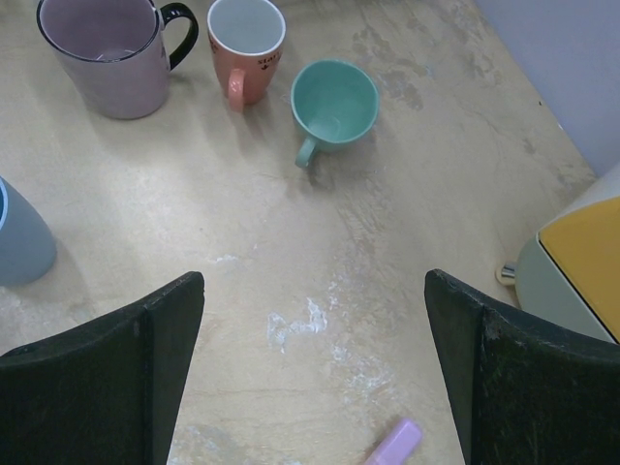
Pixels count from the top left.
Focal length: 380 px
Left/right offset of the cup @ (246, 28) with respect to the end effector?
Left: 6.5 cm

